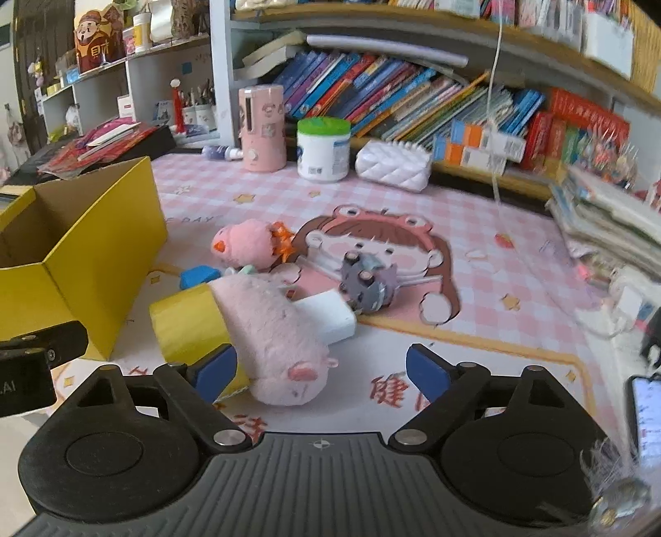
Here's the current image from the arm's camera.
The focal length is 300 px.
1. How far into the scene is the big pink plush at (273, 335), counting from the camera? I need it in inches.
7.4
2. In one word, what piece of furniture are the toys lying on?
desk
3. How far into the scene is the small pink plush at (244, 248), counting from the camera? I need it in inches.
12.3
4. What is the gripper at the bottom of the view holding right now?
nothing
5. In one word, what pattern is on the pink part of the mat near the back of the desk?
checkered
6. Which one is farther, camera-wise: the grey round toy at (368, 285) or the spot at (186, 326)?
grey round toy
